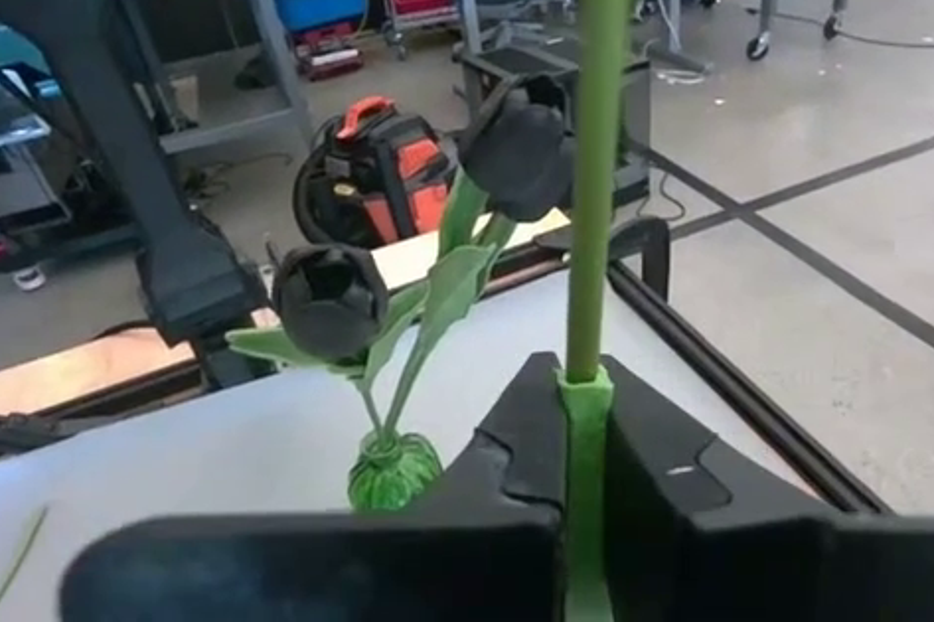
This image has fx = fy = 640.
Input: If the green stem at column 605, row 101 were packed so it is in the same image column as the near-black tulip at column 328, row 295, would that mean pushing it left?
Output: yes
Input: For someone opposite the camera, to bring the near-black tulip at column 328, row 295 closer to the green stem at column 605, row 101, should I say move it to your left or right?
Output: left
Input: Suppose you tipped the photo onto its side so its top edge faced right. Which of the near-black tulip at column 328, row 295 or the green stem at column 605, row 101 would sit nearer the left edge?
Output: the near-black tulip
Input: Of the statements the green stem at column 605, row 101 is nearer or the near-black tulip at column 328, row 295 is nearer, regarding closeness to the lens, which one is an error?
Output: the near-black tulip is nearer
